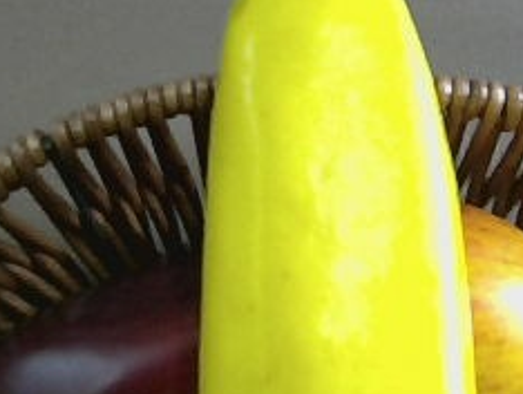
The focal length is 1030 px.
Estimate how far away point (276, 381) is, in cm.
14.1
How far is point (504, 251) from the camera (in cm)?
18.9
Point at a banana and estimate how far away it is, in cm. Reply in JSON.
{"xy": [334, 372], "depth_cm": 13.9}
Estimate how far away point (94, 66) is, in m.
0.243
